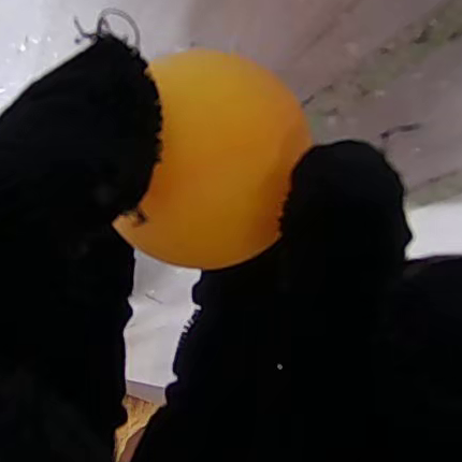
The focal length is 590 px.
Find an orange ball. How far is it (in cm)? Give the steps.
Pixel: (236, 133)
Opposite edges: (194, 266), (240, 57)
Span in the image = sqrt((240 - 194)**2 + (266 - 57)**2) = 214 px
True span ~ 4.2 cm
Distance from the camera = focal length * true span / span in the image = 590 * 4.2 / 214 = 11.6 cm
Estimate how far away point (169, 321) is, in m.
0.34
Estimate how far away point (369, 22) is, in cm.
11.6
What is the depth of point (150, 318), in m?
0.35
